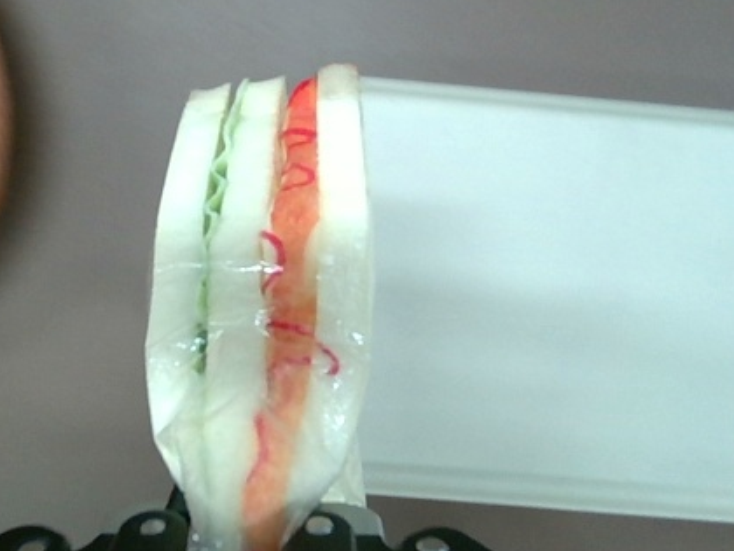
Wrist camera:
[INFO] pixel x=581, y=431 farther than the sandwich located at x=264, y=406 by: 13 inches
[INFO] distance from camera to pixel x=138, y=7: 15 inches
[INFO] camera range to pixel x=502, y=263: 17 inches
